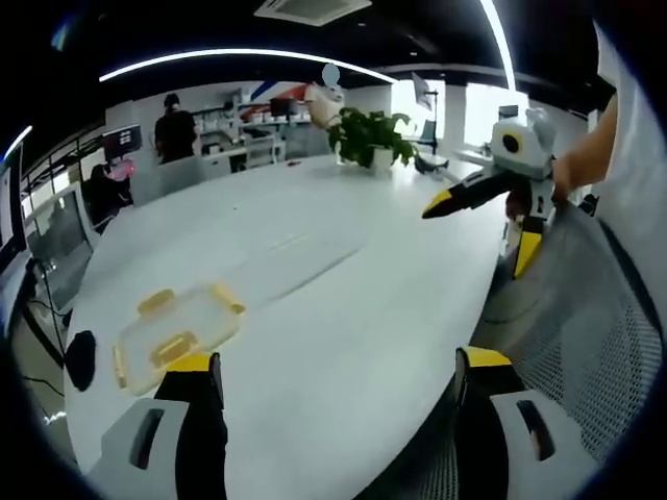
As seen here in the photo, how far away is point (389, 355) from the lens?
0.199 meters

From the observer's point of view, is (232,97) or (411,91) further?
(411,91)

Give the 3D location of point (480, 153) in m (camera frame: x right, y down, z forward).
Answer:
(3.260, -2.246, 3.958)

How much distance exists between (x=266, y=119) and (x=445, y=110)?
173.78 inches

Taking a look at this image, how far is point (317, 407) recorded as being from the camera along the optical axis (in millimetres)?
154

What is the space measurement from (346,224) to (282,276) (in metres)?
0.197

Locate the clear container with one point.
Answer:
(175,333)

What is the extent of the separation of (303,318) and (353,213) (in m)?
0.323

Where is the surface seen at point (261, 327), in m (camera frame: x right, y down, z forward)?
(-0.089, 0.087, 0.230)

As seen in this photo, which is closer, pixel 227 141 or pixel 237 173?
pixel 237 173

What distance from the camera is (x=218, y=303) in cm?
25.5

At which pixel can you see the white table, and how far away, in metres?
(344, 302), 0.266 metres

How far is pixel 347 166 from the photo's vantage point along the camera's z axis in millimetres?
1043

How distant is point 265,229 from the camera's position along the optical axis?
1.451 ft

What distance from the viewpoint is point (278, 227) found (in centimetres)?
44.9

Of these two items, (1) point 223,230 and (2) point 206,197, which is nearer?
(1) point 223,230

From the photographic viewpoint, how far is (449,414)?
5.34 inches

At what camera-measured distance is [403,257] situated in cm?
34.7

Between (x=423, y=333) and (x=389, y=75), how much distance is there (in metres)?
6.634
